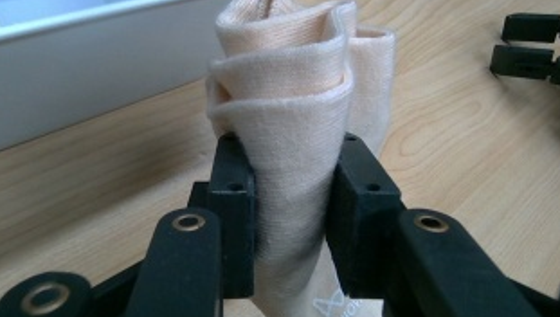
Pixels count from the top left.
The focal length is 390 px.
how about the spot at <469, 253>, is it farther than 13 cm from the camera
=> Nope.
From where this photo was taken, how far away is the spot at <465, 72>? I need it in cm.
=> Around 31.7 cm.
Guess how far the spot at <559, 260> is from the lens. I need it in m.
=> Around 0.274 m.
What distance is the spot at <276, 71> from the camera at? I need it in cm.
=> Around 7.7 cm.
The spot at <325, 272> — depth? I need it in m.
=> Around 0.105 m.
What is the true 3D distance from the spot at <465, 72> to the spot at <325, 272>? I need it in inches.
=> Around 10.6 in.
